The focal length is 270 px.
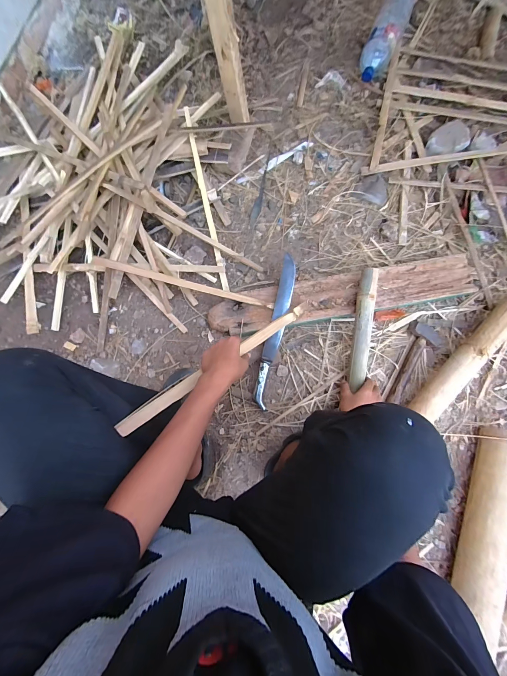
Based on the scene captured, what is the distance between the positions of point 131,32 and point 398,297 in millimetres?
1134

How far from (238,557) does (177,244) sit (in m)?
0.743

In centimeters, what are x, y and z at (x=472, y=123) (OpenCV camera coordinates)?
(66.5, -65.0, 83.1)

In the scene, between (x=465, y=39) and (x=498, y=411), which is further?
(x=465, y=39)

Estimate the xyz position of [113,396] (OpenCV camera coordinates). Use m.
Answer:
(-0.220, 0.093, 0.431)

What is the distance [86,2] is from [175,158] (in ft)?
2.062

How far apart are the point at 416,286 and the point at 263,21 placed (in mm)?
991

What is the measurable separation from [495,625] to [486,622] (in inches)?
0.83

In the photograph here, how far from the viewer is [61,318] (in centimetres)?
76.5

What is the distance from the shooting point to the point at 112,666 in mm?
176

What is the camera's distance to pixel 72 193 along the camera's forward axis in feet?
2.194

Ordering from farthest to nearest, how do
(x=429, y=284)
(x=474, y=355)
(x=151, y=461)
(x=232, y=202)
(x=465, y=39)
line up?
(x=465, y=39) > (x=232, y=202) > (x=429, y=284) > (x=474, y=355) > (x=151, y=461)

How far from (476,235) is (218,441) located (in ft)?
2.927

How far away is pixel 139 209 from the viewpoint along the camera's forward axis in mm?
701

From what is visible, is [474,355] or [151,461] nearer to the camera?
[151,461]

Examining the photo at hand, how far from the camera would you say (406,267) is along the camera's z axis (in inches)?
28.75

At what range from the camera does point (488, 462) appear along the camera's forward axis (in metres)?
0.628

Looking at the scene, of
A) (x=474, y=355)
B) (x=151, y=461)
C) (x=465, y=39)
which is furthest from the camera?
(x=465, y=39)

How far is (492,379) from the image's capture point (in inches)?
28.38

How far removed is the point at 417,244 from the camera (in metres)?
0.769

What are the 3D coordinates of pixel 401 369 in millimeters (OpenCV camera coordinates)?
(385, 83, 713)

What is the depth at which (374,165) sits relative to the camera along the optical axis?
2.586 feet
